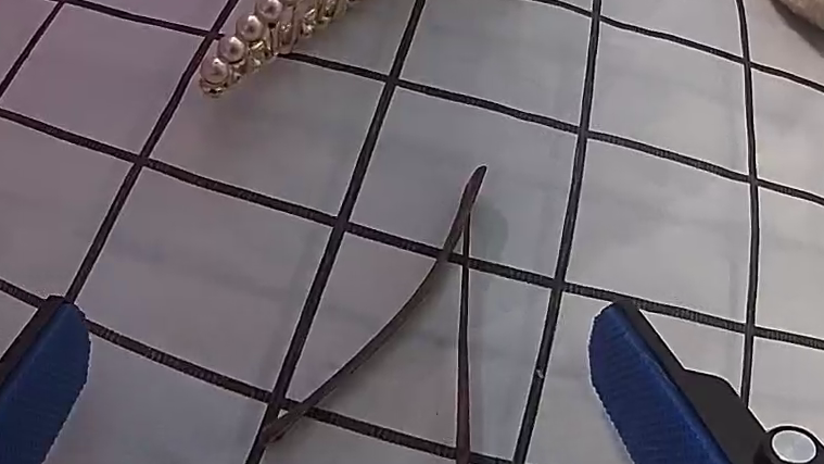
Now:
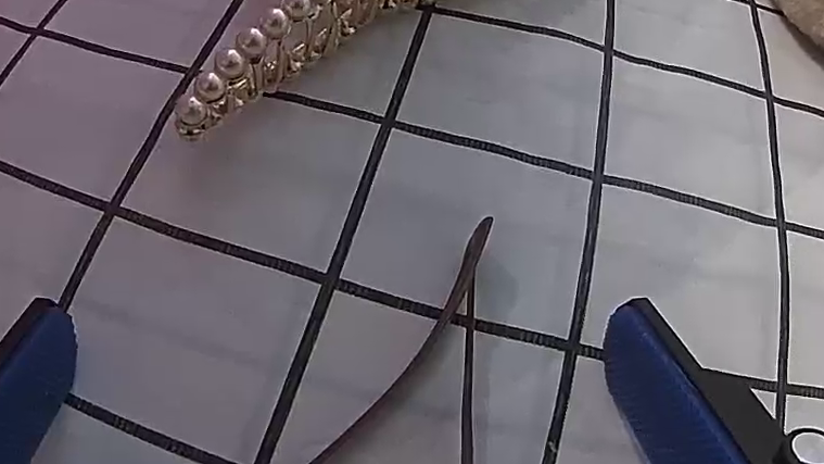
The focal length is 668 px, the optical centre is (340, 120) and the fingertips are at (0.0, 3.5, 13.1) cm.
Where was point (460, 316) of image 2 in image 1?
[456, 255]
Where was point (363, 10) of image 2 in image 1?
out of view
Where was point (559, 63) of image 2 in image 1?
[549, 27]
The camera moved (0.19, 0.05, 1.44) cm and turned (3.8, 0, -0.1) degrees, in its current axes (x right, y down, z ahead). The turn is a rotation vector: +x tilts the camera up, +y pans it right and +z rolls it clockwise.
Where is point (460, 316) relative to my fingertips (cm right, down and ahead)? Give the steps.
Match in image 1: (456, 255)
Lens distortion: too large to triangulate
Estimated depth ≈ 11.8 cm
Right of the camera ≈ 2.2 cm
Down from the camera ≈ 3.6 cm
Offset = (right, down, depth) - fingertips = (2.2, 3.6, 11.8) - (0.0, 3.5, 13.1) = (2.2, 0.1, -1.3) cm
Between the fingers? maybe
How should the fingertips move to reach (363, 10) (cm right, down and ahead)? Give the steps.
Match in image 1: out of view, so can't triangulate
Estimated depth ≈ 15.8 cm
Right of the camera = (x - centre x) × depth / focal length = (363 - 340) × 15.8 / 668 = 0.5 cm
Down from the camera = (y - centre y) × depth / focal length = (10 - 120) × 15.8 / 668 = -2.6 cm
Offset = (right, down, depth) - fingertips = (0.5, -2.6, 15.8) - (0.0, 3.5, 13.1) = (0.5, -6.1, 2.7) cm
Between the fingers? no
